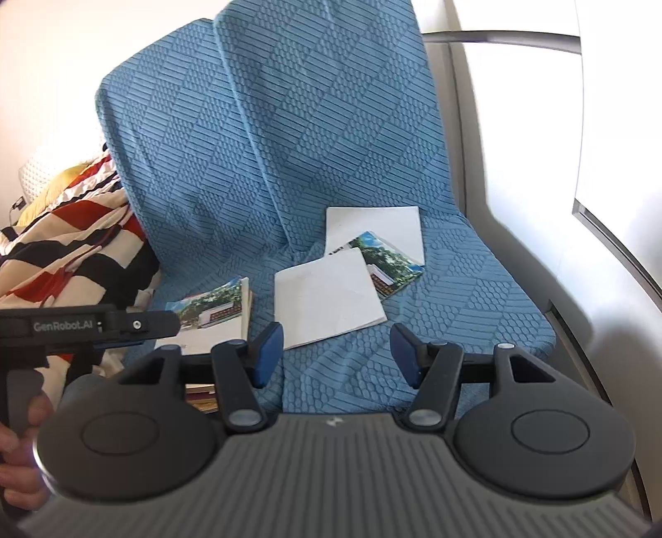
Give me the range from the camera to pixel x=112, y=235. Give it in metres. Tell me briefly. It's about 0.607 m away.
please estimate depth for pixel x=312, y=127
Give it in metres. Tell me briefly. 0.508 m.
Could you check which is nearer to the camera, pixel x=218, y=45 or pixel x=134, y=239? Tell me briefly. Pixel x=218, y=45 is closest.
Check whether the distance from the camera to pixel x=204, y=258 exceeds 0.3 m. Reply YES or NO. YES.
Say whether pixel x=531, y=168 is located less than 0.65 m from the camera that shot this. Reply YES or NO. YES.
